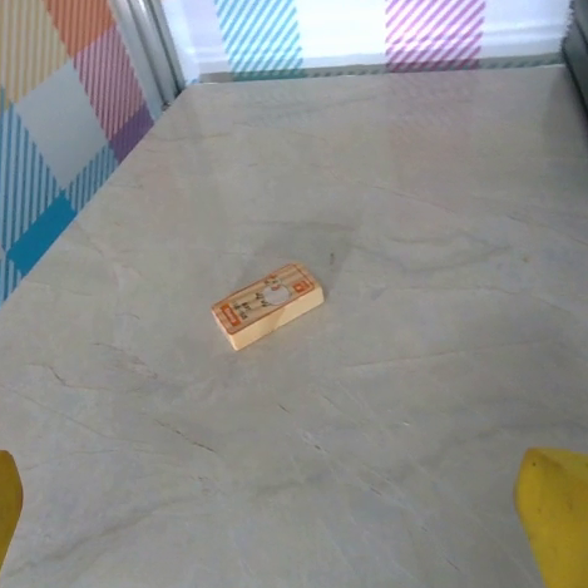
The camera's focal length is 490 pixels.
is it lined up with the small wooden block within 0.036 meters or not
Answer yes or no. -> No.
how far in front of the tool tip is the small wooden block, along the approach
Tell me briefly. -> 0.179 meters in the pointing direction.
